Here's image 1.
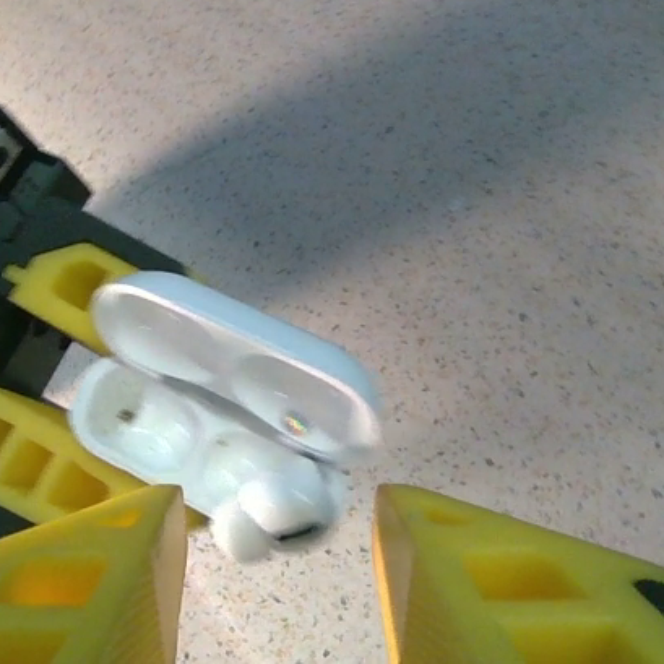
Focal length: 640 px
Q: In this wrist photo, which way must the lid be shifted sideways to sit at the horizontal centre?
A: Right
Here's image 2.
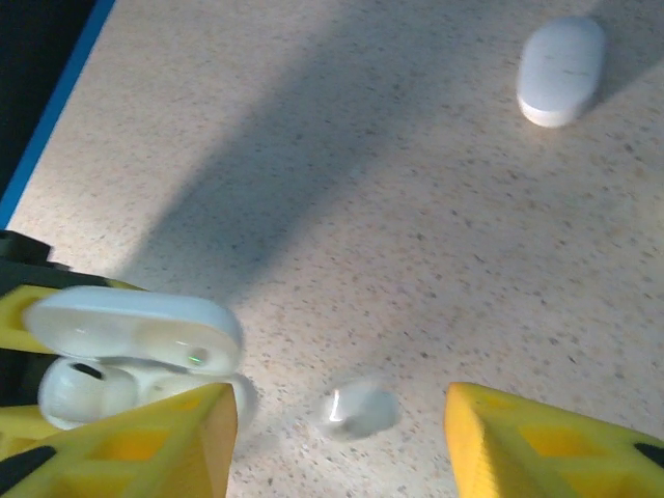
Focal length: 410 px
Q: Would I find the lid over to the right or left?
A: Left
